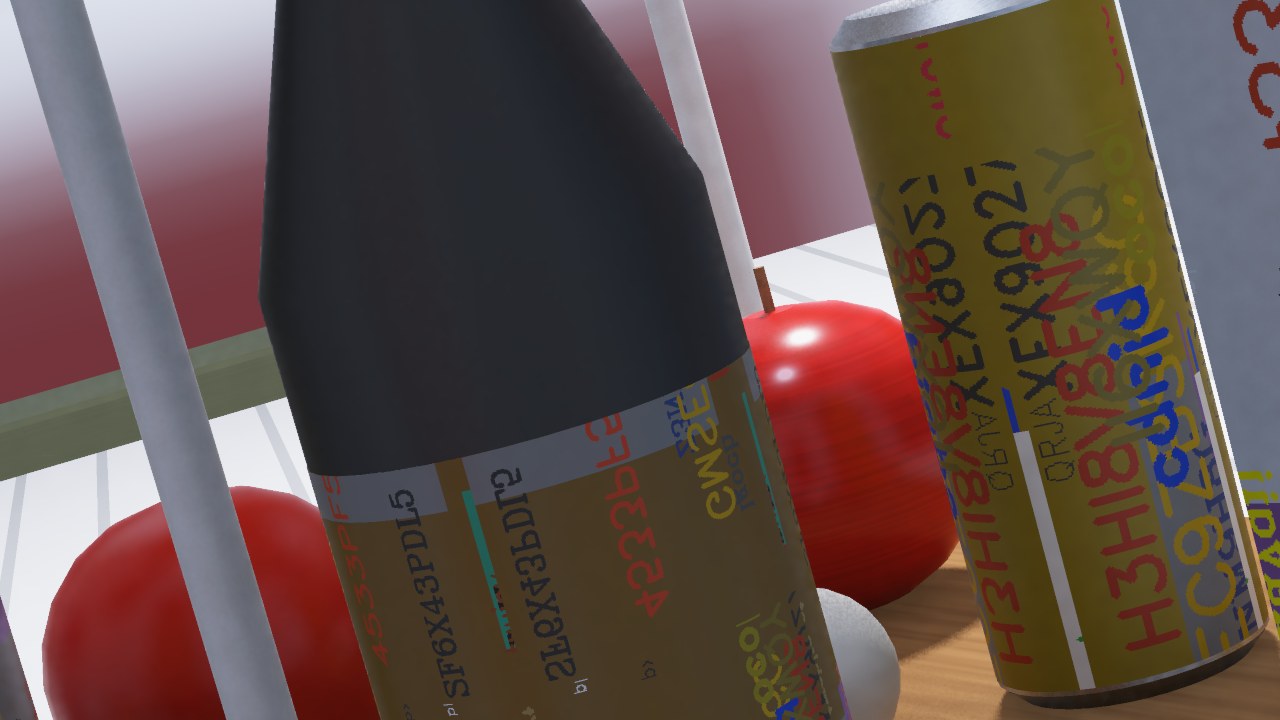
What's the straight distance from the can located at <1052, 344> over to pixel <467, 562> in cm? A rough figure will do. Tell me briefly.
roughly 21 cm

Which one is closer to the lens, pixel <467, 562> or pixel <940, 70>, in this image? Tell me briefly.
Pixel <467, 562>.

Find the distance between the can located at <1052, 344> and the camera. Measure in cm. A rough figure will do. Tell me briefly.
It's roughly 59 cm from the lens.

